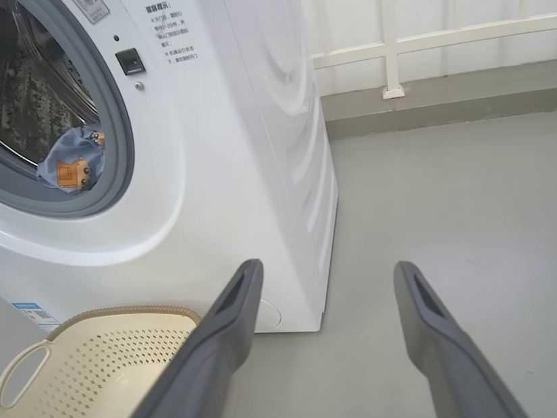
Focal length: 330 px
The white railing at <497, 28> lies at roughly 88.4 cm from the camera.
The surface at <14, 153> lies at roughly 51.8 cm from the camera.
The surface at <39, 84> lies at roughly 60.1 cm from the camera.
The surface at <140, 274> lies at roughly 50.0 cm from the camera.
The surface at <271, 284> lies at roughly 44.4 cm from the camera.
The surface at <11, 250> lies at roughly 52.6 cm from the camera.
